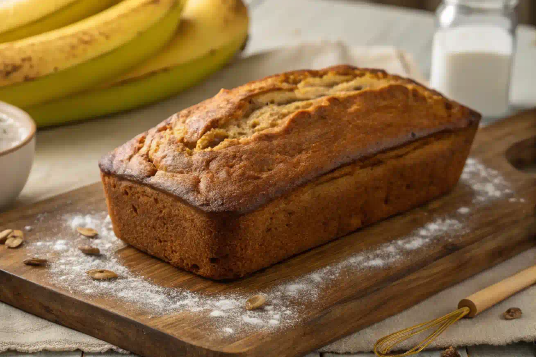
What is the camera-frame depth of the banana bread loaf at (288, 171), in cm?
153.0
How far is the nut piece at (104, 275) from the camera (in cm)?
149.1
